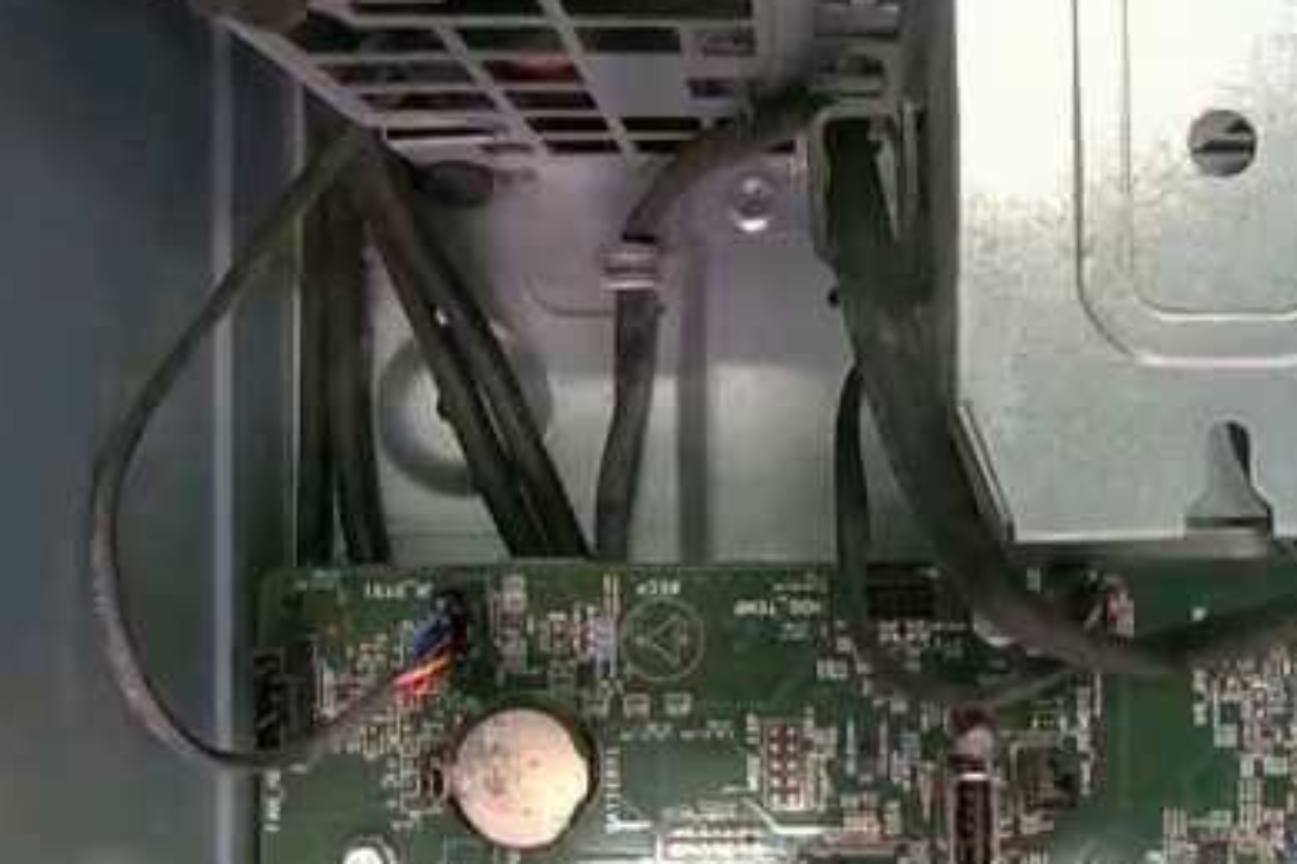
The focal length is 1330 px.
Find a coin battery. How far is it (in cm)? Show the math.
Position in the image: (515, 772)
Endpoints: (470, 726), (569, 825)
Apparent span = √((569 − 470)² + (825 − 726)²) = 140 px
True span ≈ 2.0 cm
Distance from the camera = focal length × true span ÷ apparent span = 1330 × 2.0 ÷ 140 = 19.0 cm
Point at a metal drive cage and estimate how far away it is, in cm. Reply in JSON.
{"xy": [1208, 105], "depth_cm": 11.9}
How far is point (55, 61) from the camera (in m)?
0.148
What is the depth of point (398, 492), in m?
0.215
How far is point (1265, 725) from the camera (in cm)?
20.2
